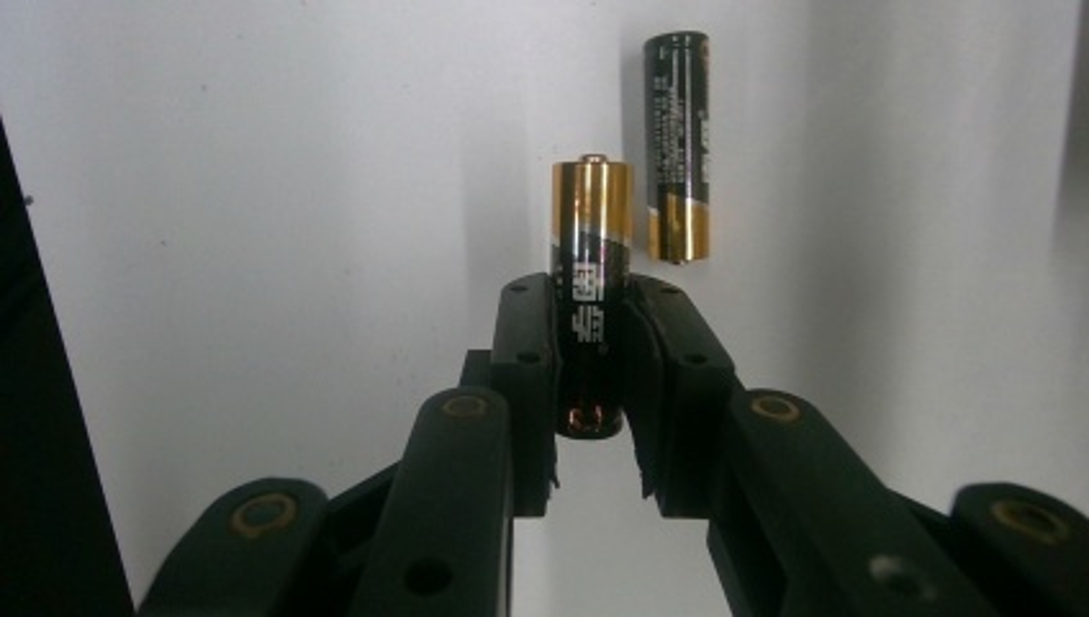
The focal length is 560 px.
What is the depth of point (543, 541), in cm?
15.5
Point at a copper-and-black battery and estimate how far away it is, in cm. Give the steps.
Pixel: (674, 52)
Edges: (675, 34), (680, 263)
Size in pixels = √((680 - 675)² + (263 - 34)²) = 229 px
True size ≈ 4.9 cm
Depth = focal length × true size / size in pixels = 560 × 4.9 / 229 = 12.0 cm
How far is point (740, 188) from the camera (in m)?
0.138
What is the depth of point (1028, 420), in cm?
15.5
